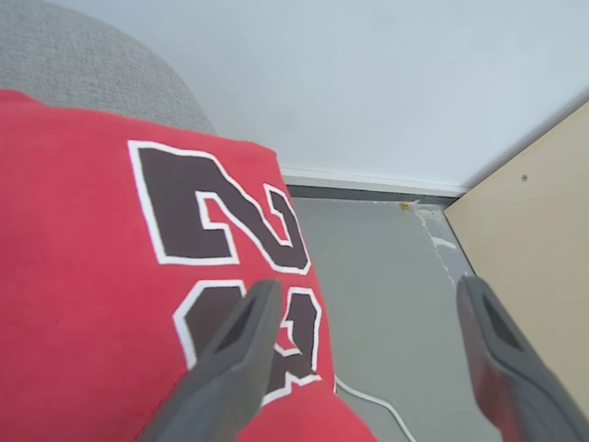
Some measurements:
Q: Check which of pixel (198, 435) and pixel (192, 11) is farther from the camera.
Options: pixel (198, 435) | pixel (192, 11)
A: pixel (192, 11)
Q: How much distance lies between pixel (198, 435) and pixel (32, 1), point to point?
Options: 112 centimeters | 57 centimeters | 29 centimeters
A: 29 centimeters
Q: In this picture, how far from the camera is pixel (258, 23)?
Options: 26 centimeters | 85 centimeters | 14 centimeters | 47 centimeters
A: 47 centimeters
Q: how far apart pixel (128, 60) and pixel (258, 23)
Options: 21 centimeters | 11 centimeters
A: 21 centimeters
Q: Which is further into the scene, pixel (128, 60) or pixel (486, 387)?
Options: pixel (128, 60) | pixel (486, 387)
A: pixel (128, 60)
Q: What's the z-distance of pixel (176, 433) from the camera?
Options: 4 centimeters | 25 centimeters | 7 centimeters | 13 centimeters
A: 7 centimeters
